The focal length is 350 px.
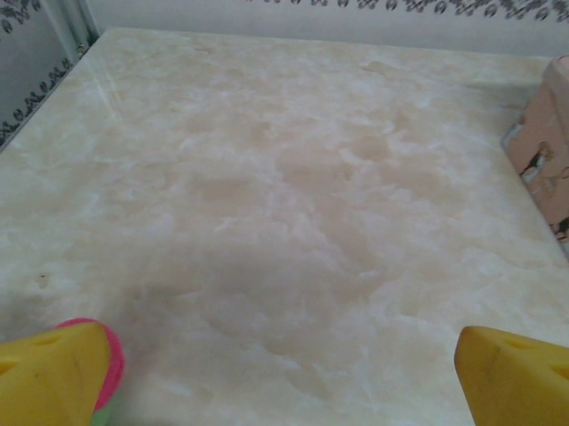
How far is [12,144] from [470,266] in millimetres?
426

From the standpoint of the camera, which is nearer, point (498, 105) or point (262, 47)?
point (498, 105)

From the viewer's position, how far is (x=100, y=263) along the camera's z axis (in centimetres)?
26.2

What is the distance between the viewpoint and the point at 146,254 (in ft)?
0.875

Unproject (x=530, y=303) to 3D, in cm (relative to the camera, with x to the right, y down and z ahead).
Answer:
(17.8, 6.2, 24.4)

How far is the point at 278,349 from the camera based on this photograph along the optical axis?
22.5 cm

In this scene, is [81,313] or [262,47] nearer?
[81,313]

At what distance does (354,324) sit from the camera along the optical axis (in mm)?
235

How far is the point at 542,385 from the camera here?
2.55 inches

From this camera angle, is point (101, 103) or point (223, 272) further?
point (101, 103)

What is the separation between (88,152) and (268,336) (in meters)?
0.248

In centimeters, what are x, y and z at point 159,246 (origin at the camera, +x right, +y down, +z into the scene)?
(-9.2, 2.4, 27.1)

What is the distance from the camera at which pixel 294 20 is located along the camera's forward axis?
0.460 meters

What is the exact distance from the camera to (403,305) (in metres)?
0.243

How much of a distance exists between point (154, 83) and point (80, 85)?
85 millimetres

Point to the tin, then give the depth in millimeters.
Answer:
(547, 151), 284 millimeters

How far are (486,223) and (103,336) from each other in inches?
11.47

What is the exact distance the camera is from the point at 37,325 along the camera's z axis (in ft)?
0.765
